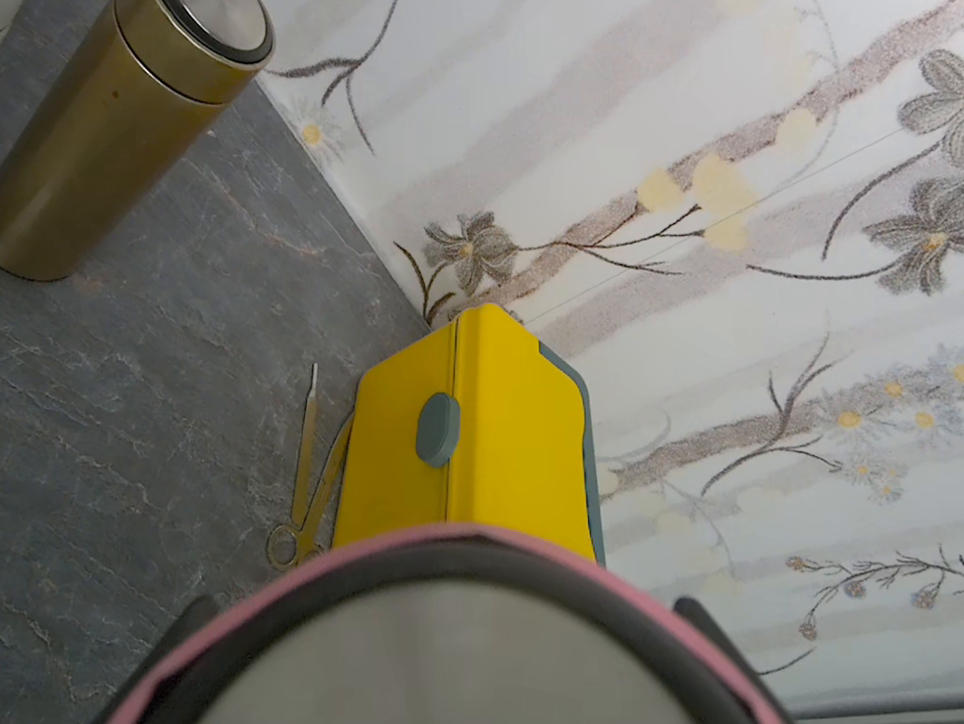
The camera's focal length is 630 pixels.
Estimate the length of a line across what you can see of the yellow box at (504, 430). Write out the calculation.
True span ≈ 18.8 cm
Edges: (353, 422), (590, 436)
Span in the image = √((590 - 353)² + (436 - 422)²) = 237 px
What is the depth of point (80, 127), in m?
0.283
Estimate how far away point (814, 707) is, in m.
0.750
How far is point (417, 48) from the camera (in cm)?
57.3
